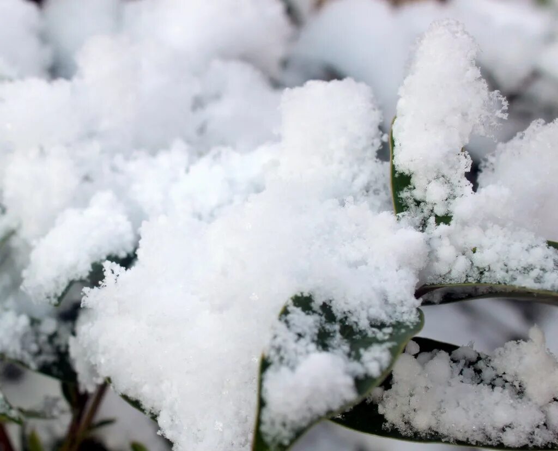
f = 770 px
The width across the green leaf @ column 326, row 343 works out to 2 centimetres.
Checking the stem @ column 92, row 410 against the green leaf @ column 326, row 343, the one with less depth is the green leaf.
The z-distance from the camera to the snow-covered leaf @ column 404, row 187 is 17 centimetres.
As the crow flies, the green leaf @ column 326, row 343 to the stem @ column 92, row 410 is 10 centimetres.
